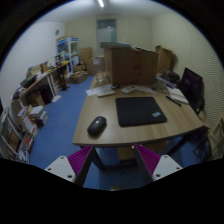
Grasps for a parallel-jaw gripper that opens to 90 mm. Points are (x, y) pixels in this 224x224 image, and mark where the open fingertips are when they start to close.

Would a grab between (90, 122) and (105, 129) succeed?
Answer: Yes

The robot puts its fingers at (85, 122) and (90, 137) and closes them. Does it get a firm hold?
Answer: No

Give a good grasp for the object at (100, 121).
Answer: [[91, 120], [107, 128]]

